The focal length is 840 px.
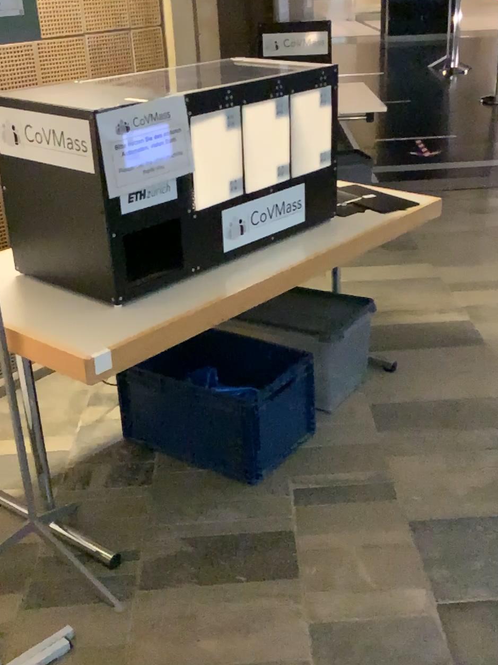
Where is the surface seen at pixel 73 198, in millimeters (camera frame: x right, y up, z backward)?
(-459, 351, -2230)

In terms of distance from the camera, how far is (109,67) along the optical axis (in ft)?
11.7

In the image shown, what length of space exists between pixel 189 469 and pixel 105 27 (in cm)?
186

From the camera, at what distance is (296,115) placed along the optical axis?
2658mm

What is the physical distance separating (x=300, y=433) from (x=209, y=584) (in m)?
0.77

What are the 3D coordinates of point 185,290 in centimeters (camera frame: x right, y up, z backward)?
(-18, 12, -234)

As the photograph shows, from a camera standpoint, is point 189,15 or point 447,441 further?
point 189,15

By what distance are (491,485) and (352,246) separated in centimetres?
88

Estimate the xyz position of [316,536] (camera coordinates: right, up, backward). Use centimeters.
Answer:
(20, -60, -251)

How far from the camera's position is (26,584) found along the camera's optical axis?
2.35 metres

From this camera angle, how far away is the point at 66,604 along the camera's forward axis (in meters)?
2.28

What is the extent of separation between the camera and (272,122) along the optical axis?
102 inches

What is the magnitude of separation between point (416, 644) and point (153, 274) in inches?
46.6

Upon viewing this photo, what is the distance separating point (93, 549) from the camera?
249 cm

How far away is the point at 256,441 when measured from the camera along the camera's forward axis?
8.98 ft

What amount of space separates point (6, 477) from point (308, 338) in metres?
1.15

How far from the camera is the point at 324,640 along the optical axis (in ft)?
6.96

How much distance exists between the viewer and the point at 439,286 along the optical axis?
428 cm

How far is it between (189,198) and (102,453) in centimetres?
107
